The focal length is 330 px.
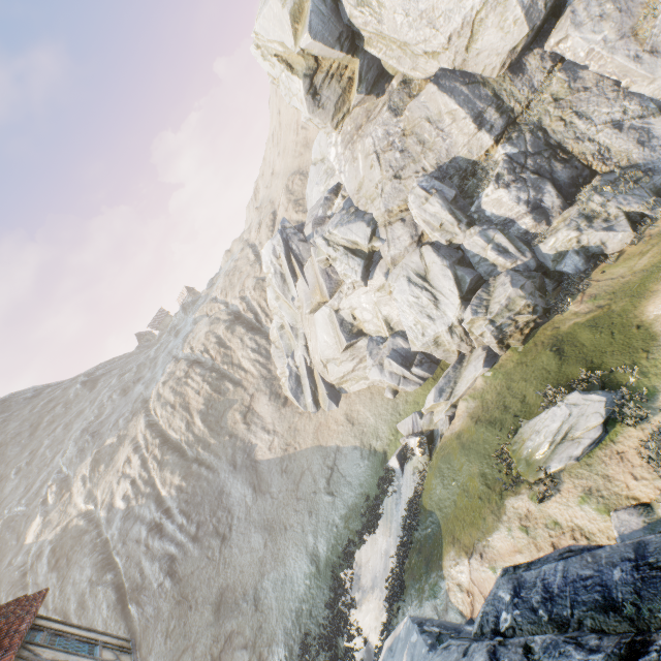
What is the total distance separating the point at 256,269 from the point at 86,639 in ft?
132

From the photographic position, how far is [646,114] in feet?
46.7

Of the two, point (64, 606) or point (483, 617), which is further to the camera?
point (64, 606)

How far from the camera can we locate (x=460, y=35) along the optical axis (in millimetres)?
16406

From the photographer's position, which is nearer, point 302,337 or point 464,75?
point 464,75

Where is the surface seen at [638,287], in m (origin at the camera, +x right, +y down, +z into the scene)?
(11.08, -1.54, 11.88)

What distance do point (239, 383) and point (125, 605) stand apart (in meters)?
20.1

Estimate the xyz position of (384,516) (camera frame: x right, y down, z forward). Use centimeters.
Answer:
(294, 1010, 1791)

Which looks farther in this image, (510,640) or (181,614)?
(181,614)

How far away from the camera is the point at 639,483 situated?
27.7 ft

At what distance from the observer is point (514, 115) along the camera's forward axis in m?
16.8

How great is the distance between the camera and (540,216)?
16094 mm

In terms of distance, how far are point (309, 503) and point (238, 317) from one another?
27571mm

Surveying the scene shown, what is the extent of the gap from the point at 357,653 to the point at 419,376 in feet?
45.2

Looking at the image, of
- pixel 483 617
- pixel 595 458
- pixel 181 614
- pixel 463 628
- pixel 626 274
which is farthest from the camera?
pixel 181 614

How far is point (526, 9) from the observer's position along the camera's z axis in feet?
47.1

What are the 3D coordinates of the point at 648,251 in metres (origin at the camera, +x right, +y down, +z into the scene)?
(11.92, -2.97, 12.41)

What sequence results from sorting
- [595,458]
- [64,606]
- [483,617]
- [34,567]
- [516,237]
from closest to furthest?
[483,617]
[595,458]
[516,237]
[64,606]
[34,567]

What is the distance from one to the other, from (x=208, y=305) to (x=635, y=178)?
53262mm

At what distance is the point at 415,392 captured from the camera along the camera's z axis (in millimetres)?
20766

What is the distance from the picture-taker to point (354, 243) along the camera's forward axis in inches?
922

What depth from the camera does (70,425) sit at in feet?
215

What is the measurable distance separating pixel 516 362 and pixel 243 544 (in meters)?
23.1
